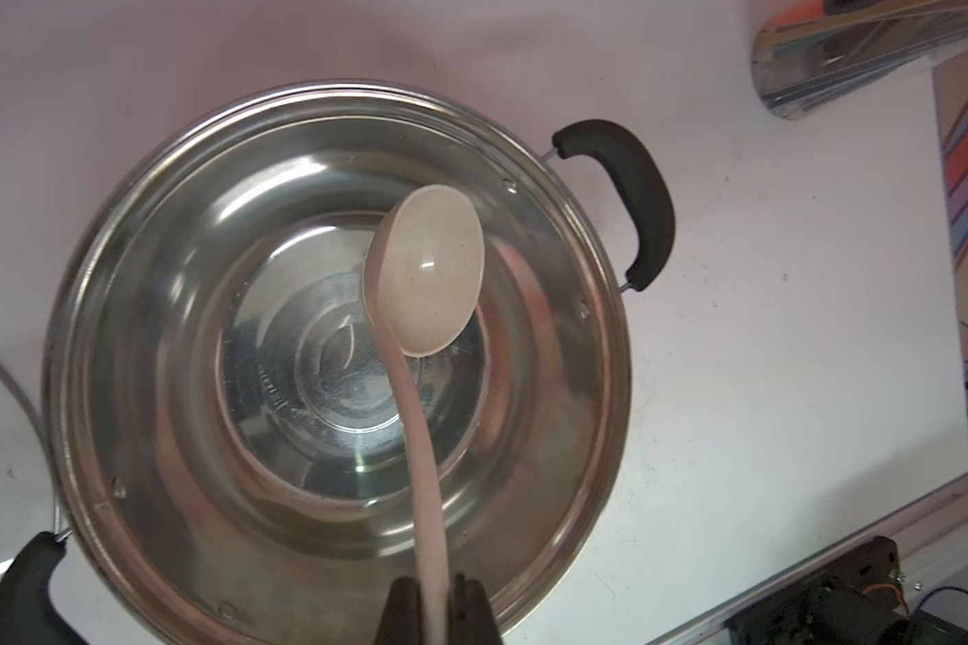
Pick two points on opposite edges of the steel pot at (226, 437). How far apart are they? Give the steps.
Physical size ≈ 26.3 cm
Edge pixels: (60, 487), (611, 272)
Size in pixels = √((611 − 60)² + (487 − 272)²) = 591 px
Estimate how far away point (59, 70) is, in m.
0.269
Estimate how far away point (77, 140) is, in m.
0.273
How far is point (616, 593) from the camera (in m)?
0.388
